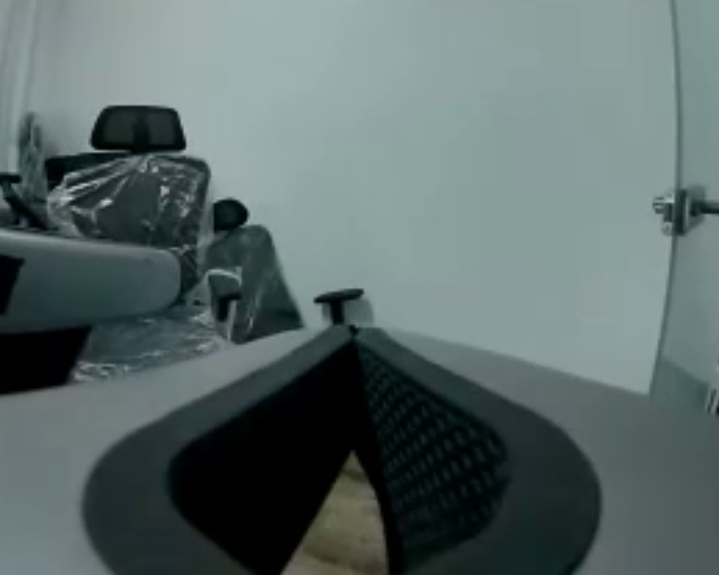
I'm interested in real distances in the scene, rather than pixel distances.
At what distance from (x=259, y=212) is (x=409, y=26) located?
3.294 feet

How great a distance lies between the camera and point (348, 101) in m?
1.521

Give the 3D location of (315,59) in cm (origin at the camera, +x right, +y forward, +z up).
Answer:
(-18.7, 151.4, 90.5)

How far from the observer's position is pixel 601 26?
1.131m

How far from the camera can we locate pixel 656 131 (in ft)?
3.850

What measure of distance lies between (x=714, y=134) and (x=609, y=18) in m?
0.538

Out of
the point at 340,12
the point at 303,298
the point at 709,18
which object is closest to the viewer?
the point at 709,18

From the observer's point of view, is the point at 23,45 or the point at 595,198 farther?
the point at 23,45

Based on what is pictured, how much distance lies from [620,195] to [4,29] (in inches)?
126.20

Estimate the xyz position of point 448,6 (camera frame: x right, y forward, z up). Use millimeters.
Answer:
(342, 1287, 1011)

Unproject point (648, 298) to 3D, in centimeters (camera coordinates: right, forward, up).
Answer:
(99.8, 135.4, -9.8)

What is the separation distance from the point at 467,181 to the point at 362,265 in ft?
1.725

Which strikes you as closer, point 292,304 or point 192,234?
point 192,234

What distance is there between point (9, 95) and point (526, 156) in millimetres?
2796

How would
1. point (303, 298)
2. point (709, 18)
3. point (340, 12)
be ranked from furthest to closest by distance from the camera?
point (303, 298), point (340, 12), point (709, 18)

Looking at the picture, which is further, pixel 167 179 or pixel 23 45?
pixel 23 45

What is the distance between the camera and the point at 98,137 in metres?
1.185

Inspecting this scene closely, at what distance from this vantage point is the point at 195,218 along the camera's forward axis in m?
1.347

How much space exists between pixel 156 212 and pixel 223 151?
0.598 m

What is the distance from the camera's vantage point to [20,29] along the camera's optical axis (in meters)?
1.780

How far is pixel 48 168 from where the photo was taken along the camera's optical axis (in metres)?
1.949

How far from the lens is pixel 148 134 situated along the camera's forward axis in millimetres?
1302

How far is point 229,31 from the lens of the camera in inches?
63.22
